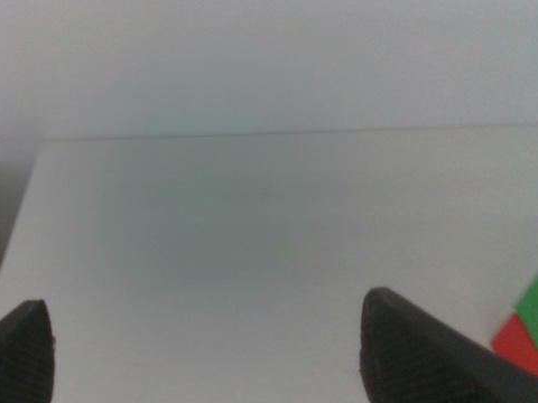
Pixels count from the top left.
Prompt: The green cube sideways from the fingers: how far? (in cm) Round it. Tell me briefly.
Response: Best guess: 27 cm right.

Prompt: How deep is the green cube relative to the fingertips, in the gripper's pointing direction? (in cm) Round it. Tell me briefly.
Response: The green cube is 25 cm ahead.

